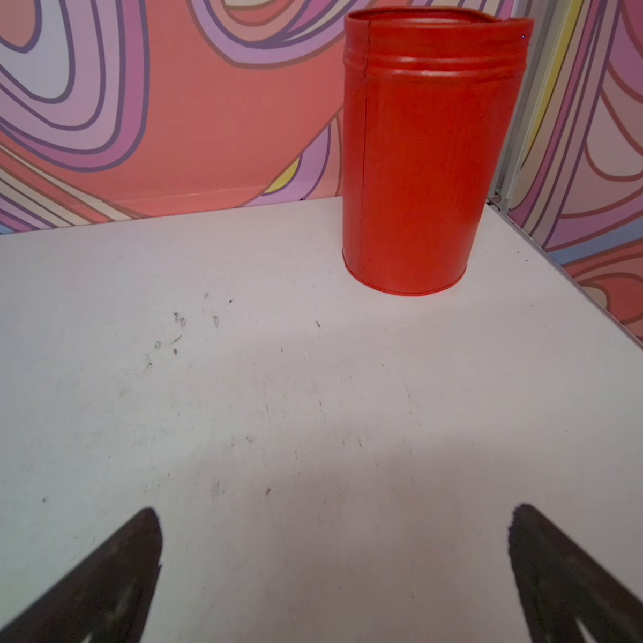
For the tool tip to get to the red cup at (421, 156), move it 4.9 centimeters right, 7.3 centimeters up and 18.4 centimeters forward.
